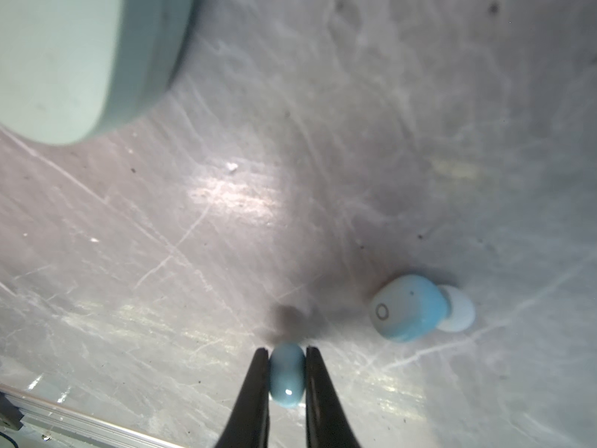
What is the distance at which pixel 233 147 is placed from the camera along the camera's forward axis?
0.07 metres

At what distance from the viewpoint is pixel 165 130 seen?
0.07 meters

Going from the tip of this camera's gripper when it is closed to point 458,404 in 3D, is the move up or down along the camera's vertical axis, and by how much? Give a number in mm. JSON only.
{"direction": "down", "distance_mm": 23}

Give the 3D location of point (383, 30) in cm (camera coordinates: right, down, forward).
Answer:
(1.7, -3.6, 5.0)

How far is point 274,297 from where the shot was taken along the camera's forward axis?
96 millimetres

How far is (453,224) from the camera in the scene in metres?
0.07

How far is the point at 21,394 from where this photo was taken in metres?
0.23

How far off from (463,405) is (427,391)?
16mm

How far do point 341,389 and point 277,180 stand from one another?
0.10 meters

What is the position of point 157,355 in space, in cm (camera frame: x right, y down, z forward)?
(-7.8, 6.7, 13.7)

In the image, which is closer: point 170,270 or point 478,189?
point 478,189

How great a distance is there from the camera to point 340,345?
10.4 centimetres

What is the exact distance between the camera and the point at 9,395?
0.771ft

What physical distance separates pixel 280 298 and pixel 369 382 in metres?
0.06

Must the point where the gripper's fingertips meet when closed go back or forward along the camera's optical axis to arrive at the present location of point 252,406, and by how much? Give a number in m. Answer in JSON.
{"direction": "back", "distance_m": 0.029}

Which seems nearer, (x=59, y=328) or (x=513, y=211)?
(x=513, y=211)

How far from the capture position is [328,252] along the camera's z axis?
0.08 meters

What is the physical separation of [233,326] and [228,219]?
0.05m

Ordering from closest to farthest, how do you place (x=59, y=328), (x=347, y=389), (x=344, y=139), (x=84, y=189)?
(x=344, y=139) → (x=84, y=189) → (x=347, y=389) → (x=59, y=328)

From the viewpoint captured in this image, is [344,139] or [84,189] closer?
[344,139]

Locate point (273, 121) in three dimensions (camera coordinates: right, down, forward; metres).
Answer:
(-0.006, -0.024, 0.062)

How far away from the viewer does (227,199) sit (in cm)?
7.7

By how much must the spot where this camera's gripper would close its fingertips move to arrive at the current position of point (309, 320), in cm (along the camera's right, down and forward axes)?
(0.9, -1.2, 0.4)

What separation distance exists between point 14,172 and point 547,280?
175mm

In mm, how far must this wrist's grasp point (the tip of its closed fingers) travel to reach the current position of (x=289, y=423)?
82

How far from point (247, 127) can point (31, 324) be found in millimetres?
188

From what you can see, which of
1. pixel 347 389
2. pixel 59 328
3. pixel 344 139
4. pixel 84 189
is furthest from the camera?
pixel 59 328
